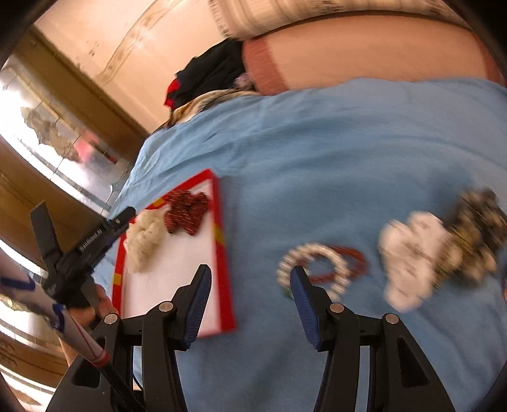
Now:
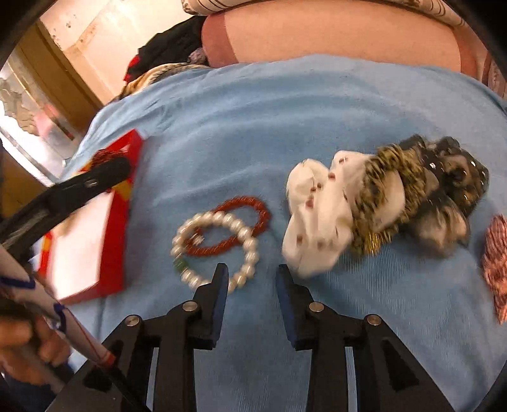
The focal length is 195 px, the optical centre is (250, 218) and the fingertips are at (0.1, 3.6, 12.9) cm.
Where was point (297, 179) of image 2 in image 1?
[389, 238]
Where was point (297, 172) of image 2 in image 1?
[388, 232]
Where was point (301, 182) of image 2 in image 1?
[394, 243]
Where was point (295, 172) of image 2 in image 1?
[386, 232]
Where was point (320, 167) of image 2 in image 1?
[405, 229]
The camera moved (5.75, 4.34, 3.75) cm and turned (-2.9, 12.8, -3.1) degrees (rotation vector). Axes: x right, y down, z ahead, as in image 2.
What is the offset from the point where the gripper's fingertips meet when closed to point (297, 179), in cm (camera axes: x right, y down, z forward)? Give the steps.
Same point in image 1: (389, 238)
Lens distortion: too large to triangulate
Estimated depth: about 11.9 cm
Right of the camera = (x - centre x) * depth / focal length = (297 - 250) * 11.9 / 195 = 2.9 cm
Down from the camera = (y - centre y) * depth / focal length = (179 - 218) * 11.9 / 195 = -2.4 cm
Offset = (right, down, depth) - fingertips = (2.9, -2.4, 11.9) - (0.1, 3.6, 12.9) = (2.8, -6.0, -1.0) cm
Would closing now pinch that exact spot? no
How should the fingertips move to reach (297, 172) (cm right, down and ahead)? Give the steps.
Same point in image 1: (388, 232)
Lens distortion: too large to triangulate
Estimated depth: about 12.3 cm
Right of the camera: about 3.1 cm
Down from the camera: about -3.0 cm
Offset = (right, down, depth) - fingertips = (3.1, -3.0, 12.3) - (0.1, 3.6, 12.9) = (3.0, -6.6, -0.6) cm
Would closing now pinch that exact spot? no
